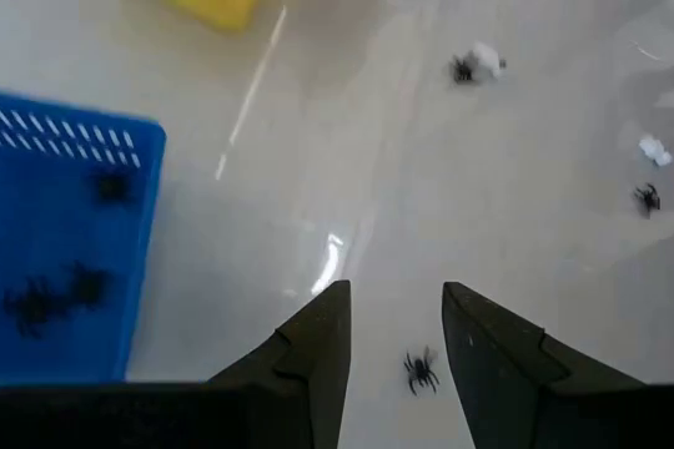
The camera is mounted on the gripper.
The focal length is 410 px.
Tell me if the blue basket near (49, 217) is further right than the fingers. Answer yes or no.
no
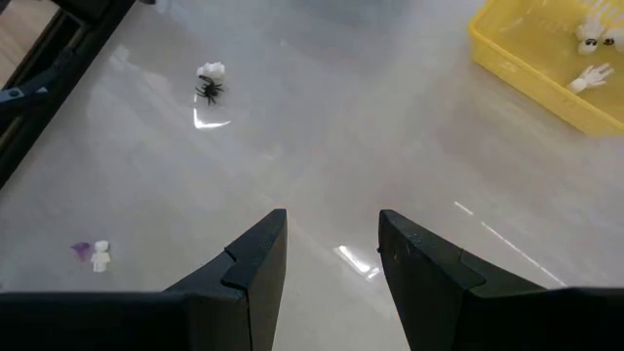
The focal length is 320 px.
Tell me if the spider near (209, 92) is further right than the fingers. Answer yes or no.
no
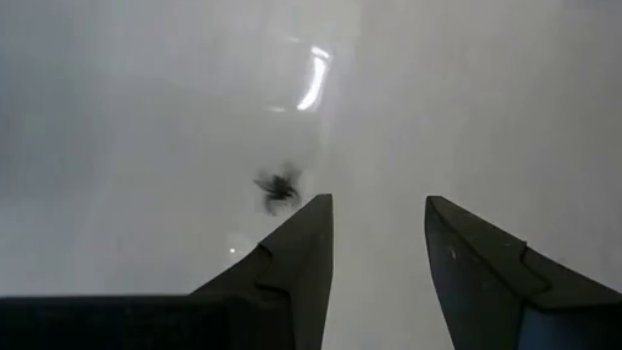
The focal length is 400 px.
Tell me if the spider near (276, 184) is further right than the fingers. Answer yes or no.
no
